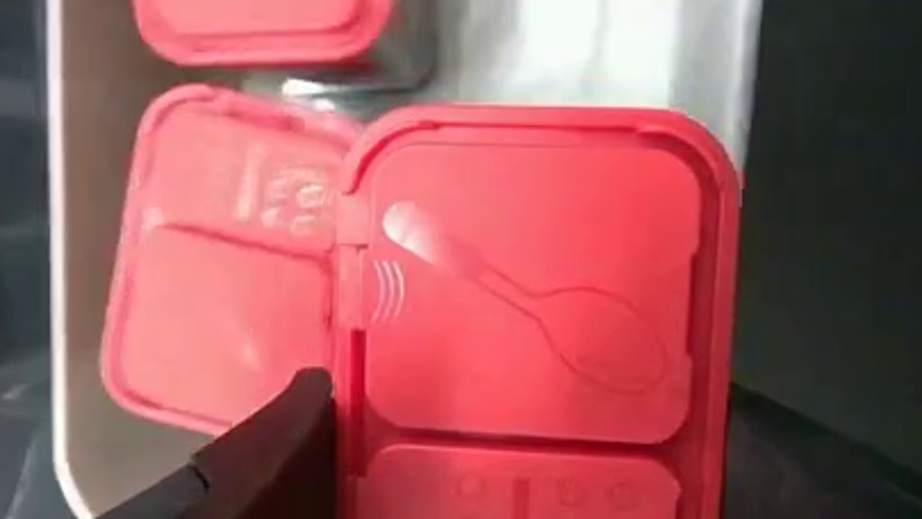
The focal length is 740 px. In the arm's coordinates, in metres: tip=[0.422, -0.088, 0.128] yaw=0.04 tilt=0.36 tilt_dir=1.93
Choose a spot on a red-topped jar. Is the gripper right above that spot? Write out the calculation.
Red-topped jar: pixel (536, 374)
Going straight down, the gripper lands at: (507, 405)
Error right in the image ≈ 0.003 m
Error up in the image ≈ 0.008 m
Image right, in the arm's axes = (cos(yaw), sin(yaw)) = (cos(0.04), sin(0.04)) = (0.999, 0.040)
Image up, in the arm's axes = (-sin(yaw), cos(yaw)) = (-0.040, 0.999)
Move = error right × image right + error up × image up = 0.003 × (0.999, 0.040) + 0.008 × (-0.040, 0.999) = (0.003, 0.008) m
New position = tip + move = (0.422, -0.088) + (0.003, 0.008) = (0.425, -0.080) m
Length of the move = √(0.003² + 0.008²) = 0.009 m
Lined up (within 0.02 m)? 0.009 < 0.02, so yes
